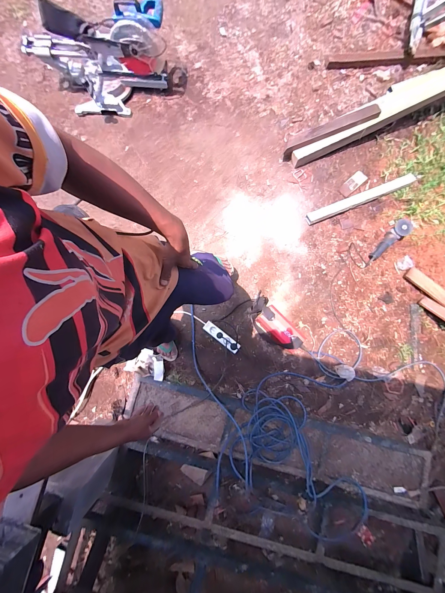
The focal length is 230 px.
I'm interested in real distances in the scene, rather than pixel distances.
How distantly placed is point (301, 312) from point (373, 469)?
905mm

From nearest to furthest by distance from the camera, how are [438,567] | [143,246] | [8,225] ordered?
[8,225] → [143,246] → [438,567]

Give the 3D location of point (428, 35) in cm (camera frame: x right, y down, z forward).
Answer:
(125.7, -159.9, 139.9)

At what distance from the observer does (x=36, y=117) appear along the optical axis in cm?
23.8

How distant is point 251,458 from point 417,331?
1179 millimetres

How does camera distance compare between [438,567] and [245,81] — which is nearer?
[438,567]

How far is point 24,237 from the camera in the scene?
0.18 m

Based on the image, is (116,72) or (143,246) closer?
(143,246)

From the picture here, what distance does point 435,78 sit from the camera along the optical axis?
1.26m

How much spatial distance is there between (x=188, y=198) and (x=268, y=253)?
0.60 m

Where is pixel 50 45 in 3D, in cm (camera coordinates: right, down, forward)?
(-95.3, -138.9, 126.9)

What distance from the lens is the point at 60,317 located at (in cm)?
20.9

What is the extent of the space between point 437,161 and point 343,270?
89.7 centimetres

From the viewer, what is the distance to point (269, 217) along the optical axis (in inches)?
55.84

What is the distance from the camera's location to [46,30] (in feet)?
3.97

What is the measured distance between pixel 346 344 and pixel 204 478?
1.07 meters

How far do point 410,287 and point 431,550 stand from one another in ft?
4.50

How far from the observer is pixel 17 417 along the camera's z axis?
0.18 m

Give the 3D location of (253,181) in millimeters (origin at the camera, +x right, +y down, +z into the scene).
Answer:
(194, -716, 1421)

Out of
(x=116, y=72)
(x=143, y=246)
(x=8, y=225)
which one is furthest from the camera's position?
(x=116, y=72)

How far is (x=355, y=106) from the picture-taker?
1449 mm

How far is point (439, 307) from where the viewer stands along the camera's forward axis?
4.310 ft

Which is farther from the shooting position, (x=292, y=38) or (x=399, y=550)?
(x=292, y=38)
